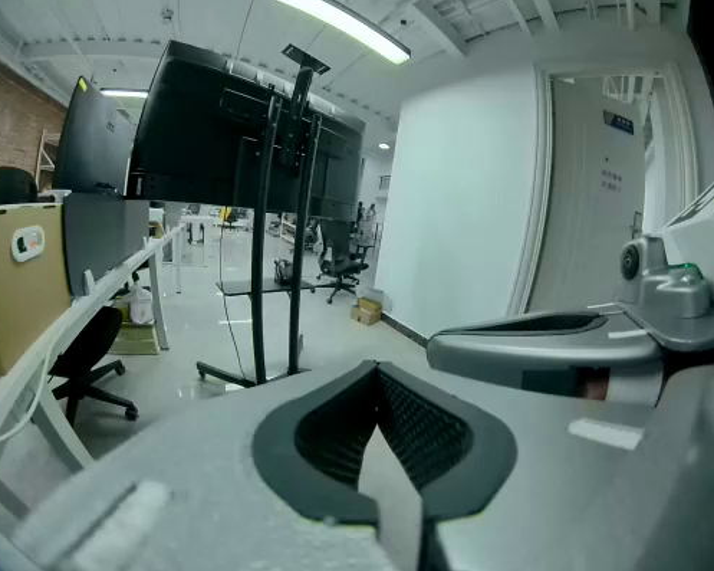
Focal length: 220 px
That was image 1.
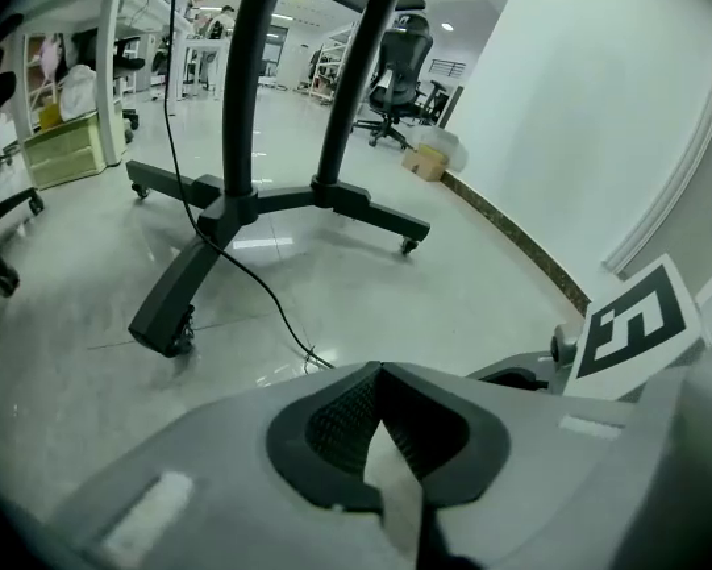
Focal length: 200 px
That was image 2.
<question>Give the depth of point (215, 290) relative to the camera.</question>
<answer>Around 1.1 feet</answer>
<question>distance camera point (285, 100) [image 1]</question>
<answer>Around 2.5 feet</answer>
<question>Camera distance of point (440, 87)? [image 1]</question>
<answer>Around 4.6 feet</answer>
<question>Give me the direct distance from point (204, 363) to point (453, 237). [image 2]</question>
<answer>Around 2.7 feet</answer>
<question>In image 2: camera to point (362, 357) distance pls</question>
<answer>Around 1.1 feet</answer>
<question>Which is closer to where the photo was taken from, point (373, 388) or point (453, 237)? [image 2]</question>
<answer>Point (373, 388)</answer>
